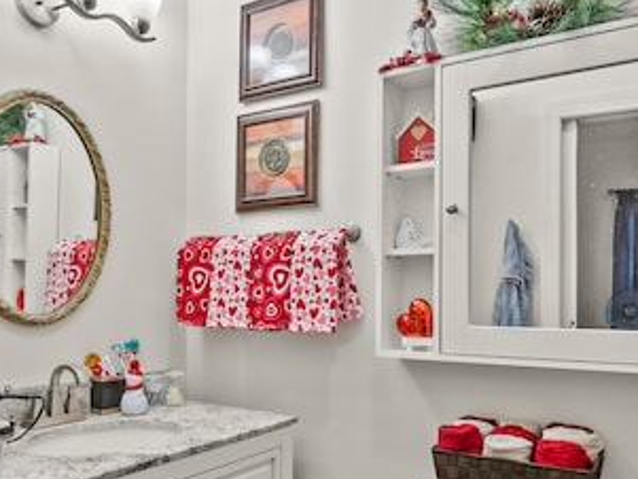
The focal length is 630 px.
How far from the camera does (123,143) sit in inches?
87.1

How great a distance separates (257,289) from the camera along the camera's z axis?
2044mm

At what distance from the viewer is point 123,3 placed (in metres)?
2.24

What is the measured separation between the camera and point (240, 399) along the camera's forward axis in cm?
220

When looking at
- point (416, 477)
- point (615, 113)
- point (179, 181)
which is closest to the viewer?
point (615, 113)

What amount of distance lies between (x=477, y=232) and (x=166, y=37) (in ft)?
4.55

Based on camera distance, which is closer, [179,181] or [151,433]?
[151,433]

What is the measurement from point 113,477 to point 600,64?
1478 mm

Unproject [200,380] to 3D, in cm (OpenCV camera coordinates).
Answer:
(-43, 52, 230)

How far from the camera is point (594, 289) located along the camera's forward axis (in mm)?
1538

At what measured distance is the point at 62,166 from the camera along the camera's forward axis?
2009 millimetres

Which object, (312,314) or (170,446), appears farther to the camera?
(312,314)

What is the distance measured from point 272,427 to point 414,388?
1.44 feet

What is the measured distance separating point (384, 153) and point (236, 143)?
0.65 meters

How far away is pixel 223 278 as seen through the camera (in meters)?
2.14

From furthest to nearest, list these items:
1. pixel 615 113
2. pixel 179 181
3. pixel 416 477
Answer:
pixel 179 181 > pixel 416 477 > pixel 615 113

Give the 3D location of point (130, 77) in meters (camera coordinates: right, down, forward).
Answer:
(-0.64, -0.54, 2.24)

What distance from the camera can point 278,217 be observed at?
217cm

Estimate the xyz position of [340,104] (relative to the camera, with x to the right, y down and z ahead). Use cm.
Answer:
(7, -42, 208)

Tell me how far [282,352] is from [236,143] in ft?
2.48

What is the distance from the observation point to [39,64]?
197 cm

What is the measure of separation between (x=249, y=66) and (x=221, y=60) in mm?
152

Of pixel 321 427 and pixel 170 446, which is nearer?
pixel 170 446
